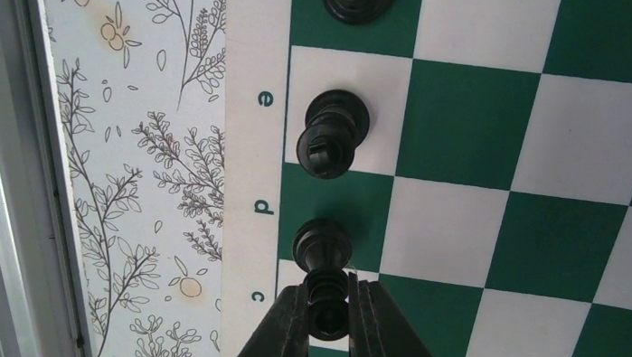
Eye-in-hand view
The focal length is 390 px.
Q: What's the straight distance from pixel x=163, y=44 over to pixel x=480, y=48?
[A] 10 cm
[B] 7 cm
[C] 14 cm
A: A
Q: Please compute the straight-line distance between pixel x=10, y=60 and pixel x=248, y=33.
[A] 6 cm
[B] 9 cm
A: B
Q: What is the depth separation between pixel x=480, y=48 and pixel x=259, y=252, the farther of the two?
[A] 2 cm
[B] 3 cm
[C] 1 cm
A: B
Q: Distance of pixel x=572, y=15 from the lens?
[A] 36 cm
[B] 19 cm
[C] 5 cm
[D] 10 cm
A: D
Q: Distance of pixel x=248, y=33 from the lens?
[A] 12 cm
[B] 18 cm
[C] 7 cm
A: A
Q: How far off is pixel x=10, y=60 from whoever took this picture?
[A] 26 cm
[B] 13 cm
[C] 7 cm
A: B
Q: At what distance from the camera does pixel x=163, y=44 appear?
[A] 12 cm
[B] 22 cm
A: A
